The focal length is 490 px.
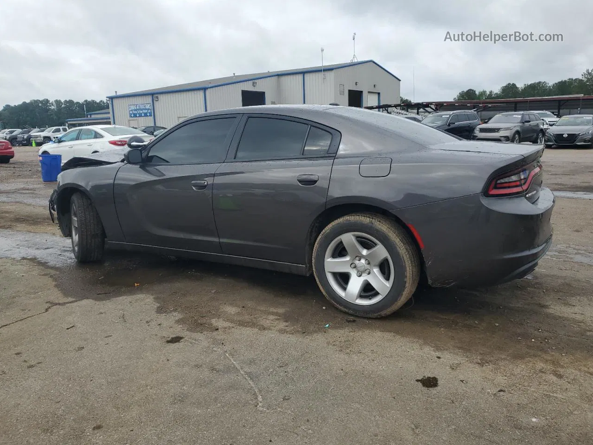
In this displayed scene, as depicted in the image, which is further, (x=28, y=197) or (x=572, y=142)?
(x=572, y=142)

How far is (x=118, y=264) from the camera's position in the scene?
520cm

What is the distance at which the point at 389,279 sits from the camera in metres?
3.41

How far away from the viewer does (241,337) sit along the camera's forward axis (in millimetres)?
3274

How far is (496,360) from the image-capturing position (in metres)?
2.87

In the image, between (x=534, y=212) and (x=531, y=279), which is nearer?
(x=534, y=212)

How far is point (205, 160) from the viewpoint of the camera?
13.9 ft

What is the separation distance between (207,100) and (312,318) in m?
31.7

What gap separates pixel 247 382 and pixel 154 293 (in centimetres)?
180

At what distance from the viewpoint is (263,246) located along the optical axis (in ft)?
12.9

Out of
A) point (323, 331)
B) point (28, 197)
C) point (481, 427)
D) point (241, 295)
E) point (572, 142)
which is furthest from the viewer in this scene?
point (572, 142)

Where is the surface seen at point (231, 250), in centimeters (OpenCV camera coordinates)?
(-55, 23, 411)

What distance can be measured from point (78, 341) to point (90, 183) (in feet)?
6.76

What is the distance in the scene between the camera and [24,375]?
112 inches

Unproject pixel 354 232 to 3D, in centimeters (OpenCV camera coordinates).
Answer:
(41, 7, 344)

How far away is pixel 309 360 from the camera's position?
2941 mm

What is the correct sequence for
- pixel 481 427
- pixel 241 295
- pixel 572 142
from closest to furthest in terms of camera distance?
pixel 481 427 → pixel 241 295 → pixel 572 142

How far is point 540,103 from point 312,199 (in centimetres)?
4165

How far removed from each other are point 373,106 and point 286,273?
3540 cm

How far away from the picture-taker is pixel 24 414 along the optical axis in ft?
8.08

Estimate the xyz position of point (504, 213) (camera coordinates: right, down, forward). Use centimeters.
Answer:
(130, -6, 305)

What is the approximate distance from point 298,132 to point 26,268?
10.8 ft

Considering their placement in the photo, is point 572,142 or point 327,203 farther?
point 572,142
